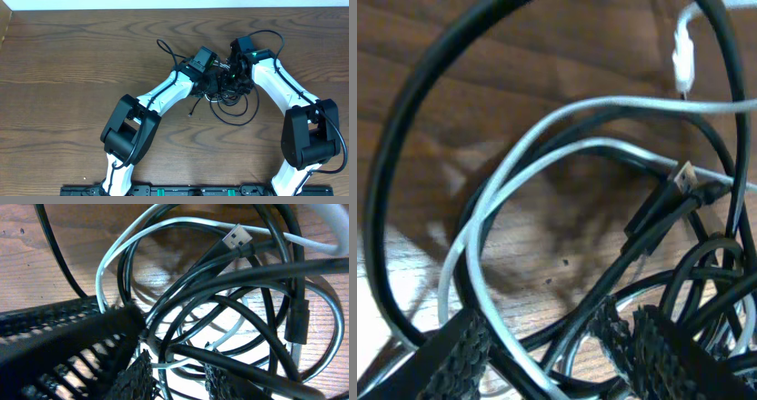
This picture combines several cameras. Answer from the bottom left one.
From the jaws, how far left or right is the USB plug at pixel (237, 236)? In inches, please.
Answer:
1.4 inches to the right
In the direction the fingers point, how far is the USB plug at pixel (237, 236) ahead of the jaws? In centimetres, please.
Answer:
3.2 centimetres
